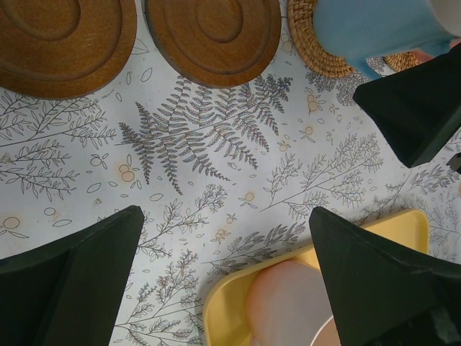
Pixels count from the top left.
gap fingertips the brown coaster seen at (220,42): 13.9 cm
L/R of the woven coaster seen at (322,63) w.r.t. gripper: right
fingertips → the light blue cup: 17.4 cm
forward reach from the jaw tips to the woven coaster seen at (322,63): 16.9 cm
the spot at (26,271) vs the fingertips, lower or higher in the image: lower
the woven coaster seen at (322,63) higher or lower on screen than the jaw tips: higher
